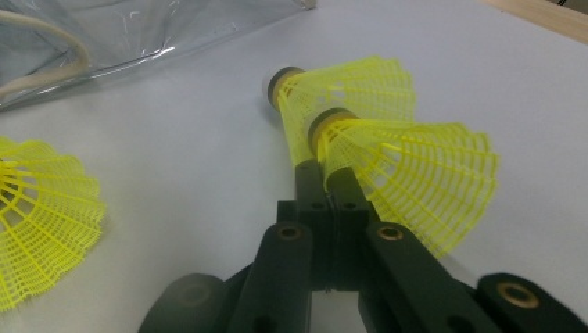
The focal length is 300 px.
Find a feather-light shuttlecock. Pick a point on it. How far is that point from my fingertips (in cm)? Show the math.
Where the fingertips would meet: at (317, 183), depth ~ 11.2 cm
Feather-light shuttlecock: at (423, 165), depth ~ 12.6 cm
Forward = object depth - fingertip depth = 12.6 - 11.2 = 1.4 cm
Right of the fingertips ~ 4.6 cm
Down from the fingertips ~ -0.7 cm
Distance = sqrt(forward**2 + right**2 + down**2) = sqrt(1.4**2 + 4.6**2 + (-0.7)**2) = 4.9 cm
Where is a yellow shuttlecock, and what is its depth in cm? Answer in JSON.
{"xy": [52, 207], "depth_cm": 13.4}
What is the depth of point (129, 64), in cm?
21.1
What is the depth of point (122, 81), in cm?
20.2
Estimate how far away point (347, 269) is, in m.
0.078
